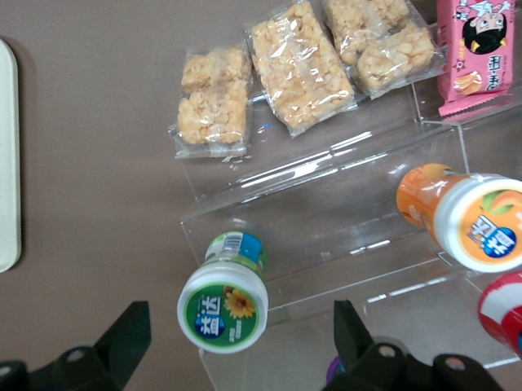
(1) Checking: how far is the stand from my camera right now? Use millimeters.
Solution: Roughly 350 millimeters
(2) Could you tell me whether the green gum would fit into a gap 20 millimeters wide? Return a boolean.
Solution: False
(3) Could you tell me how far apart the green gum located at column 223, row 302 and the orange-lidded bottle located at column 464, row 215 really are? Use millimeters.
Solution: Roughly 144 millimeters
